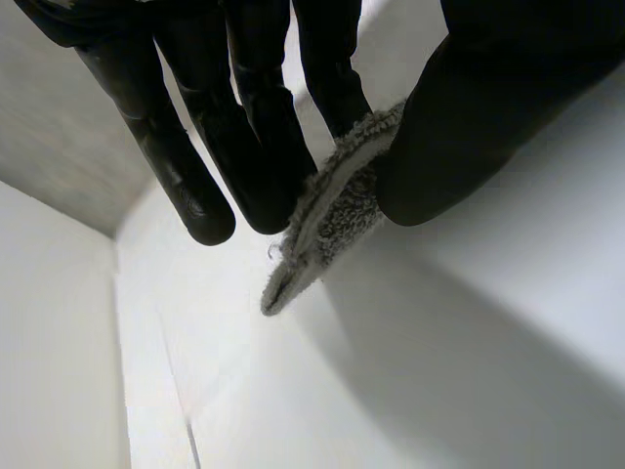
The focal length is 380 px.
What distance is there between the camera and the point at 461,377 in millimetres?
192

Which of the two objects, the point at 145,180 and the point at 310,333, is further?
the point at 145,180

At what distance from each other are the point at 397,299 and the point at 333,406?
76mm

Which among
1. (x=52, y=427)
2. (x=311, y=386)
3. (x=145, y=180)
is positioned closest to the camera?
(x=311, y=386)

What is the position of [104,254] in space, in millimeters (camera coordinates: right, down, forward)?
(-362, 29, 661)

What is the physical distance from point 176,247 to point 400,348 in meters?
0.368

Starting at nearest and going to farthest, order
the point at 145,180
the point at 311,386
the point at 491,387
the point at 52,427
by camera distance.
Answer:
the point at 491,387 → the point at 311,386 → the point at 52,427 → the point at 145,180

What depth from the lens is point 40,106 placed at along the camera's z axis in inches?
24.52

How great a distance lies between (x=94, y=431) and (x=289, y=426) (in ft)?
0.713

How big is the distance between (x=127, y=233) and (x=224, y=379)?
48.4 centimetres

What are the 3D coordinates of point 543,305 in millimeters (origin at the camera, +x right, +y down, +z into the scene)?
(111, 33, 184)

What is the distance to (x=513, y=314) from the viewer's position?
0.627 ft

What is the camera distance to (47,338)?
406 millimetres

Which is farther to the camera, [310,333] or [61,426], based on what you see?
[61,426]

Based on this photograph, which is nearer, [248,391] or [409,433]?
[409,433]

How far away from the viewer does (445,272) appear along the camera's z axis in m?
0.227

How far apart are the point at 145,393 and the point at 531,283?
0.353m

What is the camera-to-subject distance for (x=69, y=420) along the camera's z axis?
0.340 metres

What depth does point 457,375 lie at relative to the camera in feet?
0.636

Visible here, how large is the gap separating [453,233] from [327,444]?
0.147 meters

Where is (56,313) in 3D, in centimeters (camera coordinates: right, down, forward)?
(-30.4, 8.9, 44.9)

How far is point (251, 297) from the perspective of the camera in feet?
1.109

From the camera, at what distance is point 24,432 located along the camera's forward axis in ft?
1.000
